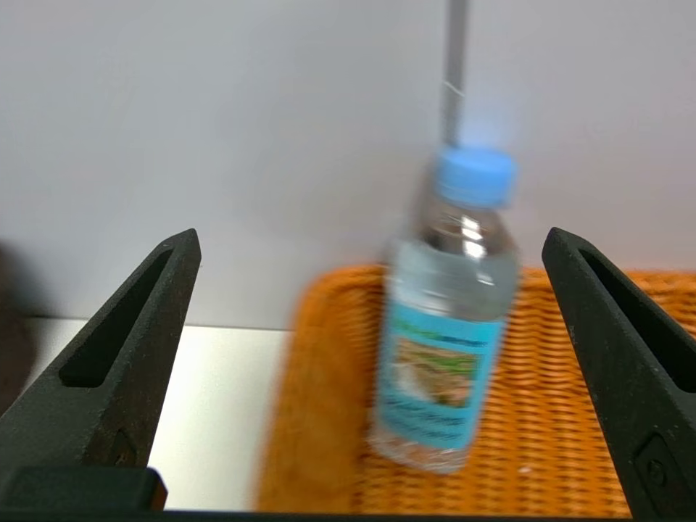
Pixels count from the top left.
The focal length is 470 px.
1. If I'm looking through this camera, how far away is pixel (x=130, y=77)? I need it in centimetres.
Around 23.4 cm
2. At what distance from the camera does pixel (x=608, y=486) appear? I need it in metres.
Around 0.278 m
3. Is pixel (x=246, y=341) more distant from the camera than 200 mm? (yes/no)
Yes
